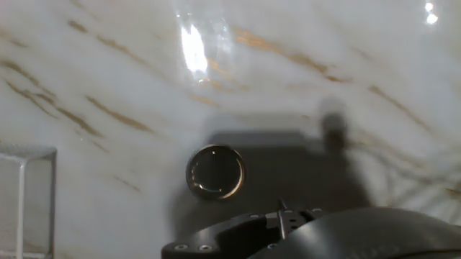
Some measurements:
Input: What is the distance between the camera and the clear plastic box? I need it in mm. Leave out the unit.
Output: 326
